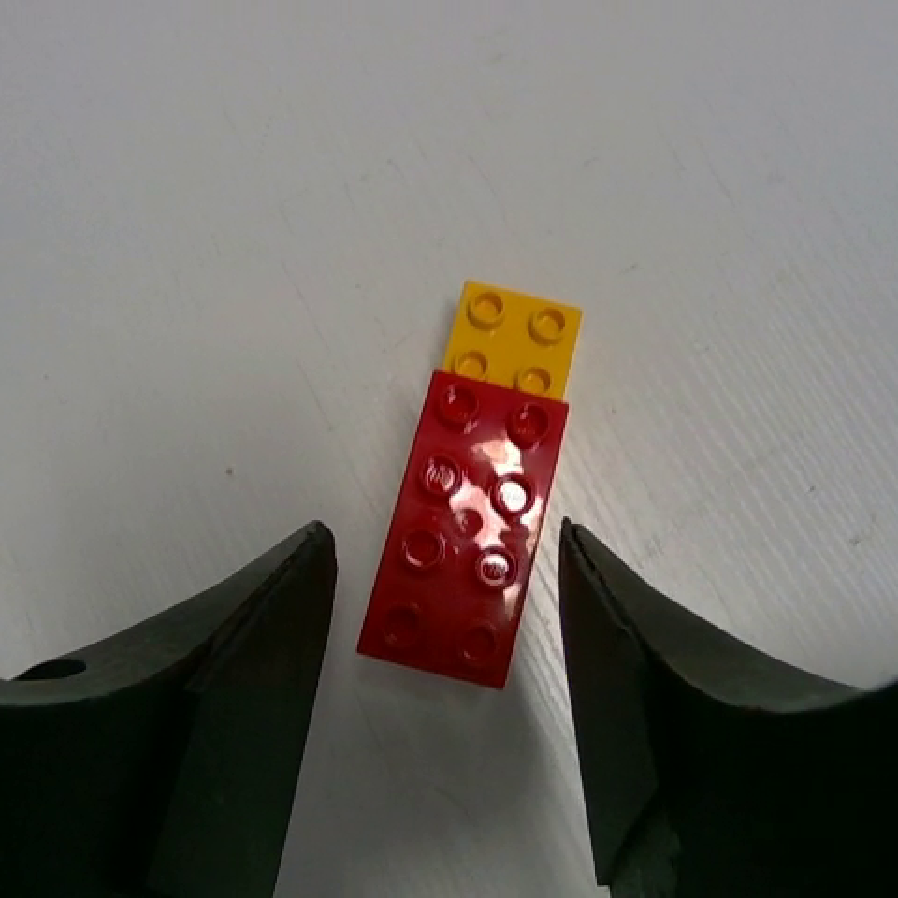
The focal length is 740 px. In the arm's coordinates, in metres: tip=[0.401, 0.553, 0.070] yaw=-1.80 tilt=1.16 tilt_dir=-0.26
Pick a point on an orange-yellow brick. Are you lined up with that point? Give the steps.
Orange-yellow brick: at (509, 337)
Where the gripper would land if lowered straight down: (444, 545)
Offset right in the image: about 0.016 m
Offset up in the image: about 0.055 m
Image right, in the arm's axes = (cos(yaw), sin(yaw)) = (cos(-1.80), sin(-1.80)) = (-0.227, -0.974)
Image up, in the arm's axes = (-sin(yaw), cos(yaw)) = (0.974, -0.227)
Move = offset right * image right + offset up * image up = 0.016 * (-0.227, -0.974) + 0.055 * (0.974, -0.227) = (0.050, -0.028) m
New position = tip + move = (0.401, 0.553) + (0.050, -0.028) = (0.451, 0.525) m
Distance to move = sqrt(0.050^2 + (-0.028)^2) = 0.057 m
Lined up (within 0.02 m)? 0.057 >= 0.02, so no
